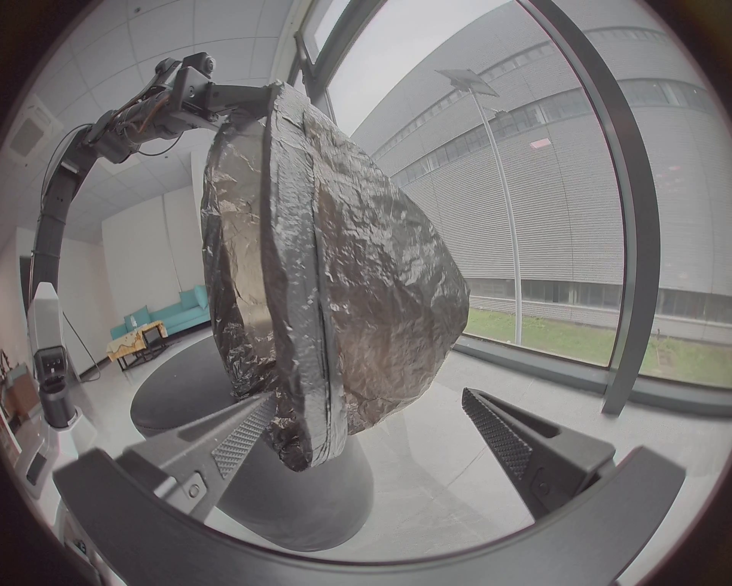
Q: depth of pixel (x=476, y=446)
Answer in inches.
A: About 15.6 in.
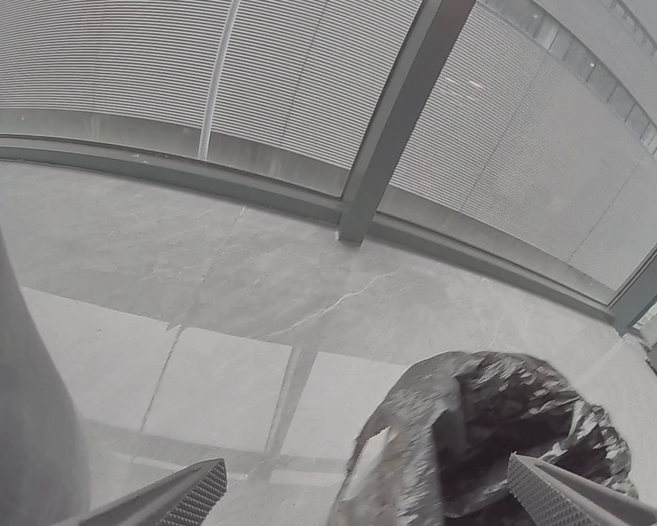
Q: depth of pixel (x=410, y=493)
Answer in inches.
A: About 4.0 in.
